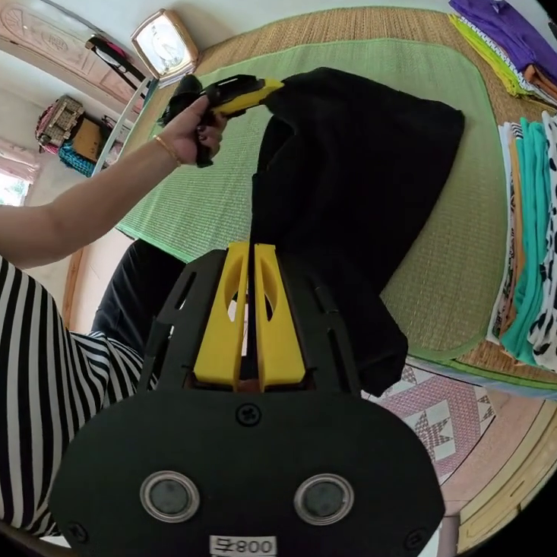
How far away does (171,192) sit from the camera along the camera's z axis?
0.527 metres

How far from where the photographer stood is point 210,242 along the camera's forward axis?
43.8 centimetres

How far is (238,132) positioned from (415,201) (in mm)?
435

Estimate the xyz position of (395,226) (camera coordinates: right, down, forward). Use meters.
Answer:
(0.170, -0.068, 0.277)

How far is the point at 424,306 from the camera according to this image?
0.268 m

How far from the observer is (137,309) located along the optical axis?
16.73 inches

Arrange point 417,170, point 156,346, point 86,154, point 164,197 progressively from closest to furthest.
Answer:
point 156,346 → point 417,170 → point 164,197 → point 86,154

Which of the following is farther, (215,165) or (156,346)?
(215,165)

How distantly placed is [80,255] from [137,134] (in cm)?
248.0

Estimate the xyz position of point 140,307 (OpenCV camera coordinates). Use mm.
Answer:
(-317, 76, 430)

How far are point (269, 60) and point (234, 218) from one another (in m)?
0.546

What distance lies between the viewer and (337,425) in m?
0.049

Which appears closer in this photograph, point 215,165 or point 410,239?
point 410,239

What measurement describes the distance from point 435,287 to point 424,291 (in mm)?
17

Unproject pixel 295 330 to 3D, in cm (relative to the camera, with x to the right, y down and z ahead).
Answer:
(0.6, 1.9, 7.7)

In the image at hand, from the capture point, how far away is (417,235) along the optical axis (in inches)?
10.91

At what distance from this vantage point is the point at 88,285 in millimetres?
1908

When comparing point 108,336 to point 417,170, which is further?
point 108,336

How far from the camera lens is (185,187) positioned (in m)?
0.503

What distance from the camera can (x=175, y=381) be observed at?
0.184 ft

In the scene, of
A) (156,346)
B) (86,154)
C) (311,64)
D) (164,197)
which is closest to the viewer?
(156,346)

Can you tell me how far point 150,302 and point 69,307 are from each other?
10.399ft

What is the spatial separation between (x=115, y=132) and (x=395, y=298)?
1357 mm
